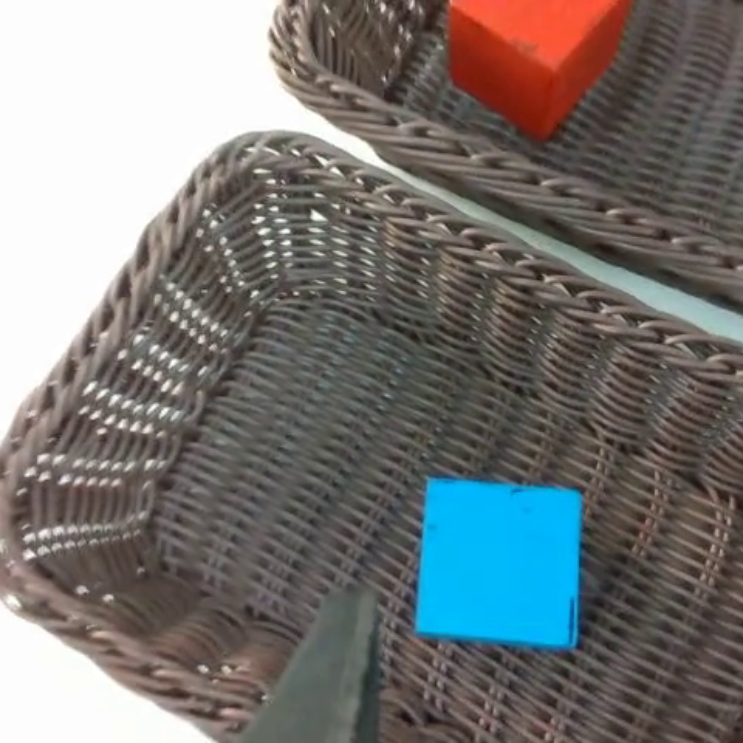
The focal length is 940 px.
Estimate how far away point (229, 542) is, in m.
0.35
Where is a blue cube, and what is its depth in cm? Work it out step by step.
Position in the image: (499, 568)
Endpoints: (494, 642), (508, 484)
Apparent size = sqrt((508 - 494)**2 + (642 - 484)**2) = 159 px
Physical size ~ 4.9 cm
Distance = focal length * physical size / apparent size = 940 * 4.9 / 159 = 29.0 cm
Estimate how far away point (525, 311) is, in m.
0.34
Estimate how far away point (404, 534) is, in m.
0.35
